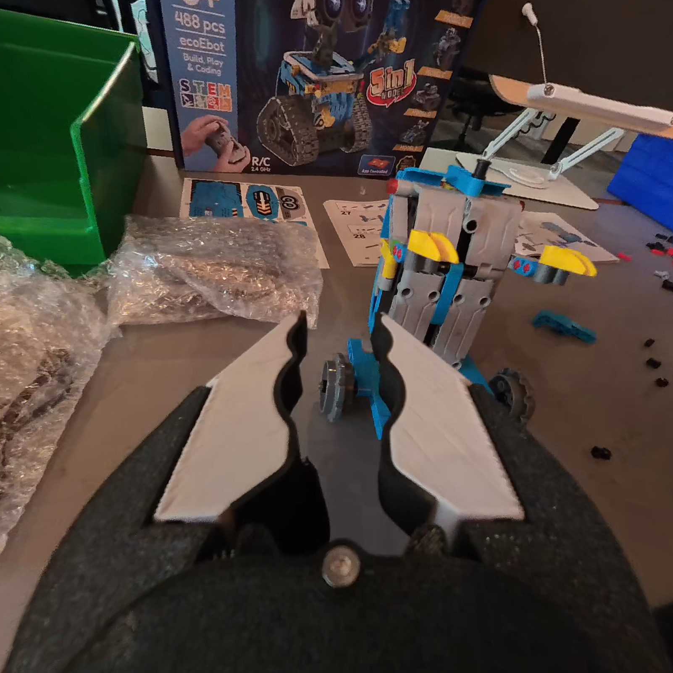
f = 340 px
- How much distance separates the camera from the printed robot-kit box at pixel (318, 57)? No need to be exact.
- 14 inches
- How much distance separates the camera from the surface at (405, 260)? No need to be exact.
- 6 inches
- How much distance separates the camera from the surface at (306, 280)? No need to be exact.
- 9 inches
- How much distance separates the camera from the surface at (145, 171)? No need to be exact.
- 15 inches
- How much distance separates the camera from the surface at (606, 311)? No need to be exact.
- 14 inches
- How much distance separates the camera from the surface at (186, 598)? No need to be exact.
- 2 inches
